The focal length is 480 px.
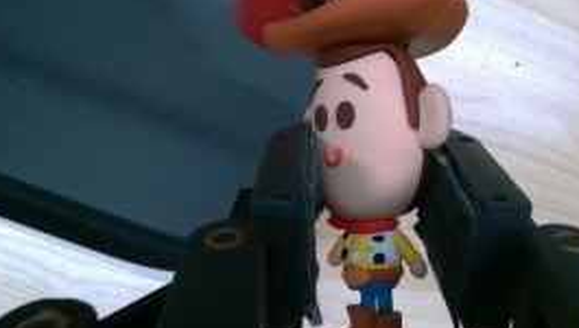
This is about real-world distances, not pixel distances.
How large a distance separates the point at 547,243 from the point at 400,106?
3.7cm

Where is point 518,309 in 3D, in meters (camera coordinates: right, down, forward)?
(0.036, 0.023, 0.071)

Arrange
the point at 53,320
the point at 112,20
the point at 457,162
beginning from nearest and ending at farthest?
the point at 53,320 < the point at 457,162 < the point at 112,20

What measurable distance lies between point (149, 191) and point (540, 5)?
0.753ft

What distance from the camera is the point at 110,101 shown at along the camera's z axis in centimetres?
24.6

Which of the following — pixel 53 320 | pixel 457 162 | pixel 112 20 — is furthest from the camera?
pixel 112 20

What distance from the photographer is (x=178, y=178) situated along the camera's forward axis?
24.7 centimetres

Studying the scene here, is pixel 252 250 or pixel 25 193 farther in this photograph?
pixel 25 193

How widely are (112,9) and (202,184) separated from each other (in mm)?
99

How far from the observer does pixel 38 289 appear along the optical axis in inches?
9.86

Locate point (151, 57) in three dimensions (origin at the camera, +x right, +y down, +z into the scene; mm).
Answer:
(-69, -54, 245)

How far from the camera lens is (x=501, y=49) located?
24.5 cm

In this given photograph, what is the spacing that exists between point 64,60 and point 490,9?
222 millimetres

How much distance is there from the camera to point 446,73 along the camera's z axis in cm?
24.6

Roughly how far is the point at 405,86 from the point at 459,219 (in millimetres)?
29

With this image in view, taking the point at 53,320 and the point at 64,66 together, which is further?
the point at 64,66

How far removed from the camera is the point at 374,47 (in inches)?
3.68

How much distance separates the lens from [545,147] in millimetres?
246

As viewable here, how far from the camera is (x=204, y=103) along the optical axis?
24.5cm

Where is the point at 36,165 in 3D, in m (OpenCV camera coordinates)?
(-0.125, 0.000, 0.247)

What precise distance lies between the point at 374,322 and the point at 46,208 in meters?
0.207

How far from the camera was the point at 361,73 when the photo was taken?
0.092 meters

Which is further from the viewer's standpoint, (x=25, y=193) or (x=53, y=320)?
(x=25, y=193)
